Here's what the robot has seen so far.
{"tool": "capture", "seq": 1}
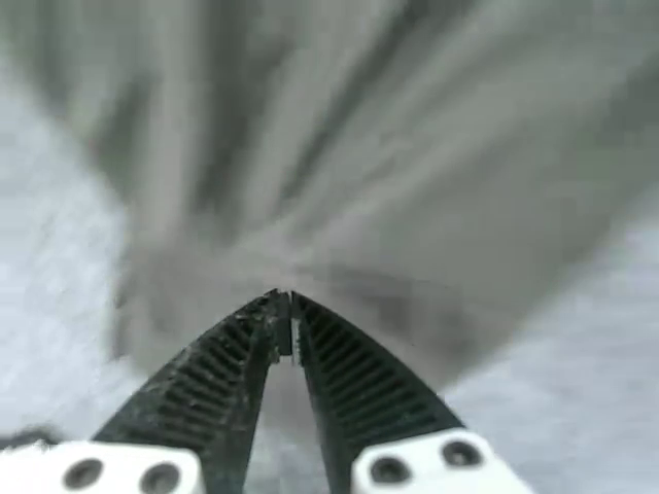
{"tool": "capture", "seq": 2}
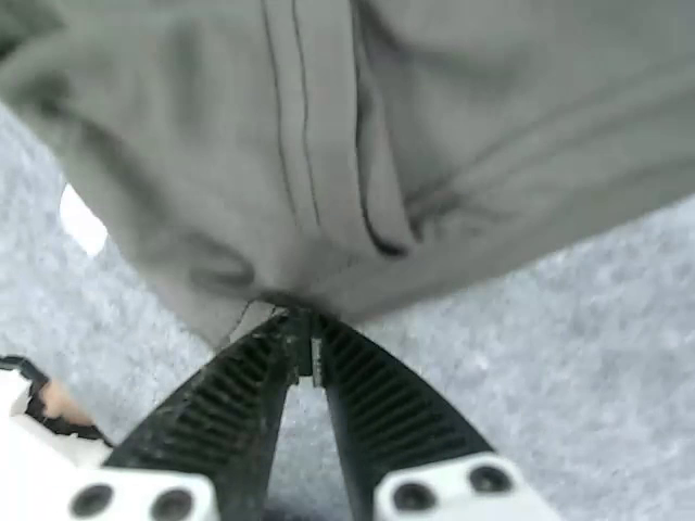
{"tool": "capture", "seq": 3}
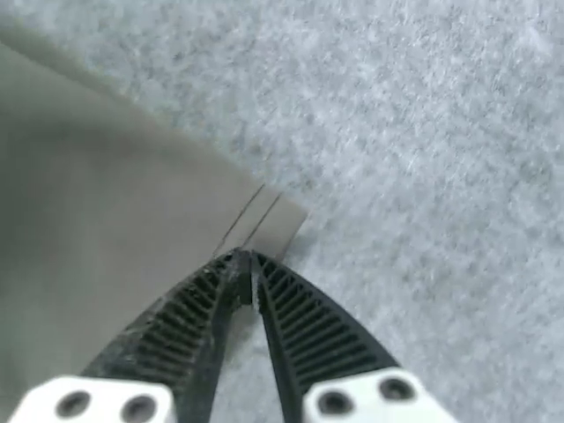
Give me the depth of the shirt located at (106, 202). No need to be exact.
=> 0.15 m
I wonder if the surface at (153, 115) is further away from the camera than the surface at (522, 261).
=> no
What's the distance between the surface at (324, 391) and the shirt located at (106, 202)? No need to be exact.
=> 0.11 m
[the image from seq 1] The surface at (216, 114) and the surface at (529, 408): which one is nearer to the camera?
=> the surface at (216, 114)
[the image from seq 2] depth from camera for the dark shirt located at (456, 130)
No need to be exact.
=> 0.12 m
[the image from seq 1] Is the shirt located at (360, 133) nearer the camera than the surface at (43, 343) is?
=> yes
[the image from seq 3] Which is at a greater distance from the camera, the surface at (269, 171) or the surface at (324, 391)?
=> the surface at (269, 171)
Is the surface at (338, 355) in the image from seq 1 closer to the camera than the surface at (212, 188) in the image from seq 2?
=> yes
